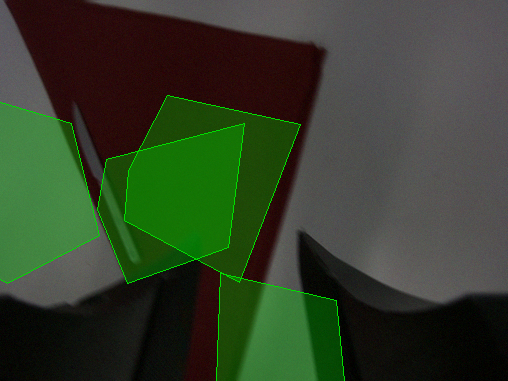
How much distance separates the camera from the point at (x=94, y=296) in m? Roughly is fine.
0.07m
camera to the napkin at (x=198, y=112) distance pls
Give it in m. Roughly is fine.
0.37m
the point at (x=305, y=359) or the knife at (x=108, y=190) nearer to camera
The point at (x=305, y=359)
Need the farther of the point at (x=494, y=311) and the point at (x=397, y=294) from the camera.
The point at (x=397, y=294)
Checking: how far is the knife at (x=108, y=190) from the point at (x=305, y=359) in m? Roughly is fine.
0.32m
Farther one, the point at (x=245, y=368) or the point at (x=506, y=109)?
The point at (x=245, y=368)
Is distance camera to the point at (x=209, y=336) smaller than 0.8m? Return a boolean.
True
